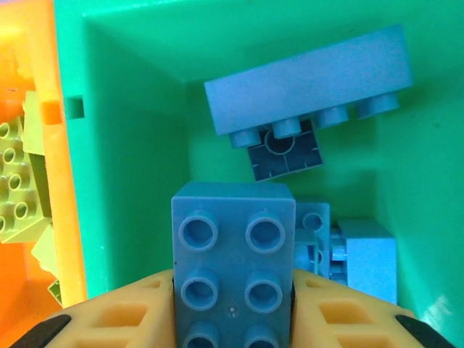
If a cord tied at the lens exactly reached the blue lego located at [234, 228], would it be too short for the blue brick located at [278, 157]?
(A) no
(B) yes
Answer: B
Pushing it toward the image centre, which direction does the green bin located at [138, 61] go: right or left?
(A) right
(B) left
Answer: A
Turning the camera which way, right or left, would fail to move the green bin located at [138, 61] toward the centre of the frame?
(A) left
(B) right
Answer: B
